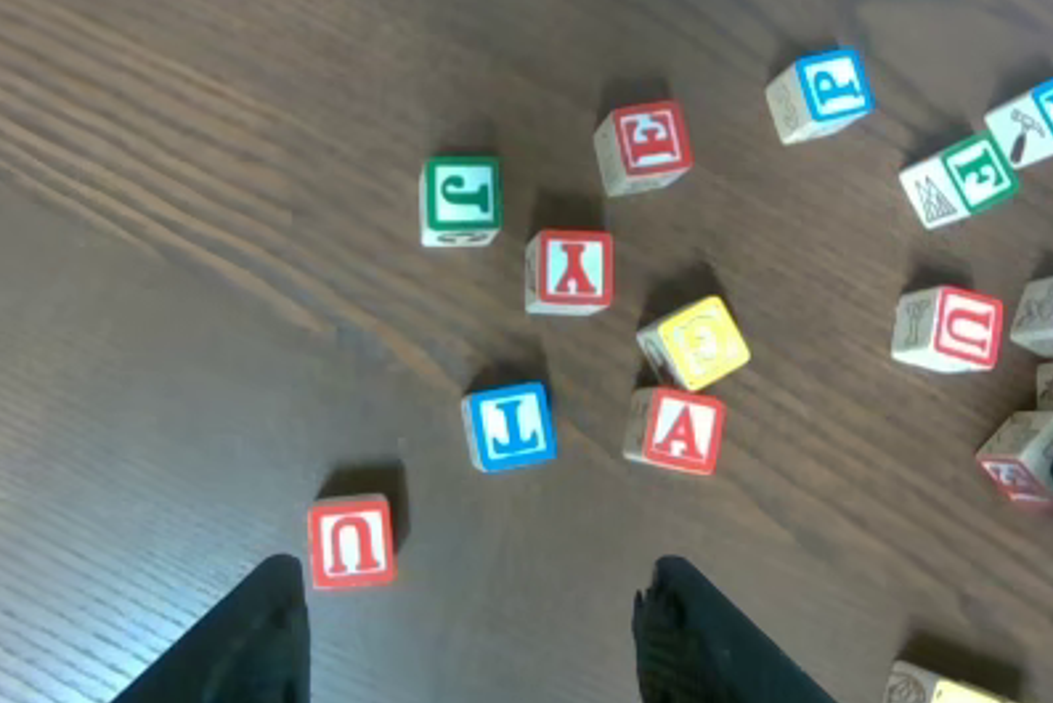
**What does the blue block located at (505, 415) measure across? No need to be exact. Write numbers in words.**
three centimetres

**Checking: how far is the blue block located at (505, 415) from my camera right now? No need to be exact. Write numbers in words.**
thirty-four centimetres

